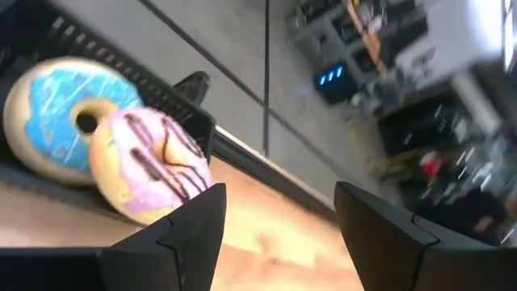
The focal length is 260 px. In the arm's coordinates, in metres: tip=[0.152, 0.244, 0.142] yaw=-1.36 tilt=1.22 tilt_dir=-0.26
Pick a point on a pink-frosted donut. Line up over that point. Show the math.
Pink-frosted donut: pixel (149, 169)
Where the gripper would land: (108, 255)
Error right in the image ~ -0.025 m (measured parallel to the ground, though from here the point appears right of the landing spot)
Error up in the image ~ 0.030 m
Image right, in the arm's axes = (cos(yaw), sin(yaw)) = (cos(-1.36), sin(-1.36)) = (0.209, -0.978)
Image up, in the arm's axes = (-sin(yaw), cos(yaw)) = (0.978, 0.209)
Move = error right * image right + error up * image up = -0.025 * (0.209, -0.978) + 0.030 * (0.978, 0.209) = (0.024, 0.031) m
Target = tip + move = (0.152, 0.244) + (0.024, 0.031) = (0.176, 0.275) m
Length of the move = sqrt(0.024**2 + 0.031**2) = 0.039 m
Already lined up (within 0.02 m)? 0.039 >= 0.02, so no
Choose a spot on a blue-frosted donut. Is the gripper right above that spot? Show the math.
Blue-frosted donut: pixel (57, 109)
Where the gripper would land: (108, 255)
Error right in the image ~ -0.075 m
Error up in the image ~ 0.061 m
Image right, in the arm's axes = (cos(yaw), sin(yaw)) = (cos(-1.36), sin(-1.36)) = (0.209, -0.978)
Image up, in the arm's axes = (-sin(yaw), cos(yaw)) = (0.978, 0.209)
Move = error right * image right + error up * image up = -0.075 * (0.209, -0.978) + 0.061 * (0.978, 0.209) = (0.044, 0.086) m
Target = tip + move = (0.152, 0.244) + (0.044, 0.086) = (0.196, 0.330) m
Length of the move = sqrt(0.044**2 + 0.086**2) = 0.097 m
Lined up (within 0.02 m)? 0.097 >= 0.02, so no
